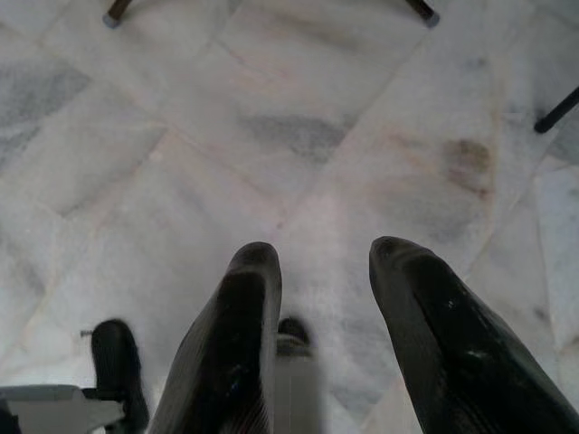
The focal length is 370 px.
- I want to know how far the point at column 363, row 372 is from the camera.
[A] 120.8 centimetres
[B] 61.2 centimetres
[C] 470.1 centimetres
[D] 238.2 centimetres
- [B] 61.2 centimetres
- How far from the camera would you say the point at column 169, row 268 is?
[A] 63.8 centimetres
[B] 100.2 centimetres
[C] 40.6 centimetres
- [A] 63.8 centimetres
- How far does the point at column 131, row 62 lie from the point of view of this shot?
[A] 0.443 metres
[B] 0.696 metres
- [B] 0.696 metres
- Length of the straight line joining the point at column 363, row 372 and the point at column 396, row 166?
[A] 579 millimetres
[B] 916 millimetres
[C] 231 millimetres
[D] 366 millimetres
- [D] 366 millimetres
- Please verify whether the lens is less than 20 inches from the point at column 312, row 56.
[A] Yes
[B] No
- [B] No
